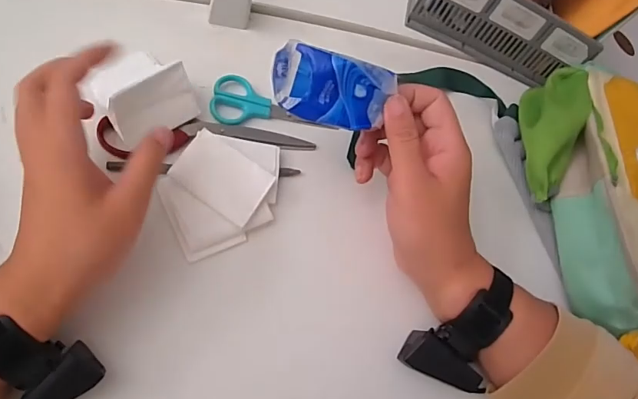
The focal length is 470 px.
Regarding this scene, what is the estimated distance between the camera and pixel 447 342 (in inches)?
13.96

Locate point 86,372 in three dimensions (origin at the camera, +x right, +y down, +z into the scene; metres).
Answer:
(-0.151, 0.122, 0.275)

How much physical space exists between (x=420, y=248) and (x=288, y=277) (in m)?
0.11

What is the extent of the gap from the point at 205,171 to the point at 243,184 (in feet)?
0.11

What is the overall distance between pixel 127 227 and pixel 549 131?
402mm

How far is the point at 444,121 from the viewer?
352mm

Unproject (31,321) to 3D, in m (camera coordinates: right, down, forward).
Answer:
(-0.165, 0.077, 0.233)

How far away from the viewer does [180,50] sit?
0.43 metres

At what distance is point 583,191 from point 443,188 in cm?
23.1

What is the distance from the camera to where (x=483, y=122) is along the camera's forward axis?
0.50m

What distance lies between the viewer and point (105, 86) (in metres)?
0.38

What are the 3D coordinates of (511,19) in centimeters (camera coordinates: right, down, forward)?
(22.9, -19.9, 48.4)

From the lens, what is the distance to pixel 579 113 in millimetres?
439

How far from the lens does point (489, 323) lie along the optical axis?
1.102ft

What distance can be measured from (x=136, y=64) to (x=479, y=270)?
1.148 feet

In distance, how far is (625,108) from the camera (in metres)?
0.43

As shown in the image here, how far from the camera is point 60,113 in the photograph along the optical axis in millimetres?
259

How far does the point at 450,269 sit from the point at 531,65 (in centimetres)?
34.0
